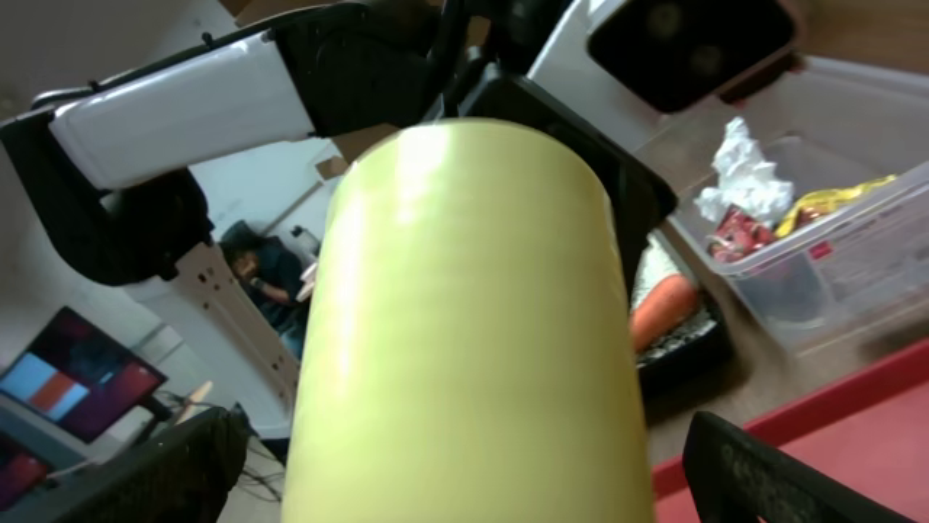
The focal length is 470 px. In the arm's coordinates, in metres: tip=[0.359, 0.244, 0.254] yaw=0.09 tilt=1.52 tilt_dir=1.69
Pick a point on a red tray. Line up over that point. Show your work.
Red tray: at (852, 429)
Where the gripper would land: (458, 433)
Offset right in the image: about 0.099 m
Offset up in the image: about 0.139 m
Image right, in the arm's axes = (cos(yaw), sin(yaw)) = (cos(0.09), sin(0.09)) = (0.996, 0.090)
Image up, in the arm's axes = (-sin(yaw), cos(yaw)) = (-0.090, 0.996)
Move = offset right * image right + offset up * image up = 0.099 * (0.996, 0.090) + 0.139 * (-0.090, 0.996) = (0.086, 0.147) m
Goal = tip + move = (0.359, 0.244) + (0.086, 0.147) = (0.445, 0.391) m
Distance to move = sqrt(0.086^2 + 0.147^2) = 0.170 m
Lined up before moving (within 0.02 m)? 0.170 >= 0.02, so no
